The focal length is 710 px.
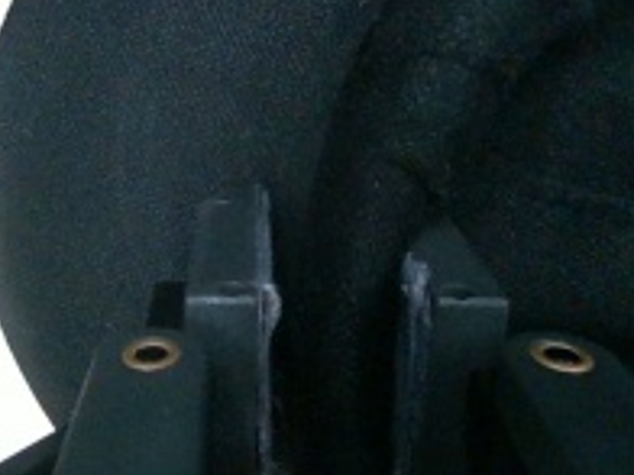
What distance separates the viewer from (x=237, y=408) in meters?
0.082

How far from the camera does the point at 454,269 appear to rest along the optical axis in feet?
0.274

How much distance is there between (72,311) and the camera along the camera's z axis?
14.9cm

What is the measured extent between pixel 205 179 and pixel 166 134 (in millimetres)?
14

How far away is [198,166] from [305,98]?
1.00 inches

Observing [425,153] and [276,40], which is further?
[276,40]

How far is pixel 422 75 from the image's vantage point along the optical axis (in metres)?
0.092

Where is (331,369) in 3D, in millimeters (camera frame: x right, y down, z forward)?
(2, 17, 89)

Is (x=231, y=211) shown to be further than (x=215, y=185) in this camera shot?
No

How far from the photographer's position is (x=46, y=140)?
0.490 ft

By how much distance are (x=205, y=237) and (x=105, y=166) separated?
0.063 m

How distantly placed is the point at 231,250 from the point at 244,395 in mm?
18

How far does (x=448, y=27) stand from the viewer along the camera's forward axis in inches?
3.65

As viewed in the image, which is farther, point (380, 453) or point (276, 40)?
point (276, 40)

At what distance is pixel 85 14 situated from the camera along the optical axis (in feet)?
0.488

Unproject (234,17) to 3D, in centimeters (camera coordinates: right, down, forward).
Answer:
(-1.6, -4.3, 13.6)

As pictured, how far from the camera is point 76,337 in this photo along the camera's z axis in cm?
14.9

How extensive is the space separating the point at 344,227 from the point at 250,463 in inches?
1.22

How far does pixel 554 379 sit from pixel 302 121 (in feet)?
0.232

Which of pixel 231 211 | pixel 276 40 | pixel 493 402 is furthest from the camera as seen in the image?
pixel 276 40

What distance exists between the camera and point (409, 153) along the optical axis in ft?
0.300

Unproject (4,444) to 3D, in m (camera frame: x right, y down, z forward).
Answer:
(-0.156, 0.104, 0.340)

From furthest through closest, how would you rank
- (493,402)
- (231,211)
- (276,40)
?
(276,40), (231,211), (493,402)
